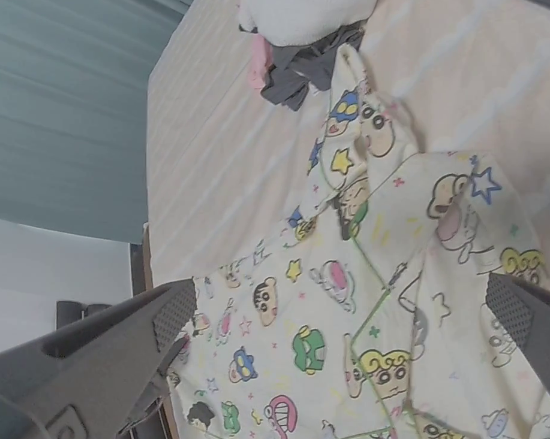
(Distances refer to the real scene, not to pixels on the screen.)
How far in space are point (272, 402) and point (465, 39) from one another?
0.41 m

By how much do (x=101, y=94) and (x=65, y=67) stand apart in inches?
8.60

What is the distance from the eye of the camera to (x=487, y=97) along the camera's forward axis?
0.614 ft

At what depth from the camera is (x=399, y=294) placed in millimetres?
233

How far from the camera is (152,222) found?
2.545 feet

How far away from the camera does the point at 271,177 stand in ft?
1.29

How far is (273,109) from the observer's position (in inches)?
16.21

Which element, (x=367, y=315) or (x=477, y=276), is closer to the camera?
(x=477, y=276)

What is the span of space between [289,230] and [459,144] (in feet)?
0.63

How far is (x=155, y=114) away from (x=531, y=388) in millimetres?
1053

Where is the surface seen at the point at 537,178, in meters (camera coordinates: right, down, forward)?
(0.172, -0.017, 0.161)

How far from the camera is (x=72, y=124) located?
145.9 centimetres

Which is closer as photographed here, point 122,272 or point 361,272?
point 361,272

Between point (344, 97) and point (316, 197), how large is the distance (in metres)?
0.10

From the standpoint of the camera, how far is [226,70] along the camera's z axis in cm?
55.9

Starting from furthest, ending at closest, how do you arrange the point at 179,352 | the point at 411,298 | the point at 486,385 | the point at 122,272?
the point at 122,272
the point at 179,352
the point at 411,298
the point at 486,385

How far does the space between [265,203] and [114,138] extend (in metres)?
1.56

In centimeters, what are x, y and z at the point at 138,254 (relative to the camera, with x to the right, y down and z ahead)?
(-97.6, 28.2, 225.5)

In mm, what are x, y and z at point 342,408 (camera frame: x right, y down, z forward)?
(52, 171, 266)

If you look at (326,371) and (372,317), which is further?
(326,371)

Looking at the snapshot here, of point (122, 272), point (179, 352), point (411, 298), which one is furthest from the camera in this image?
point (122, 272)

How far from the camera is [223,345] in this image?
42.3cm

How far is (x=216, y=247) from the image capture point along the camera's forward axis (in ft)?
1.59
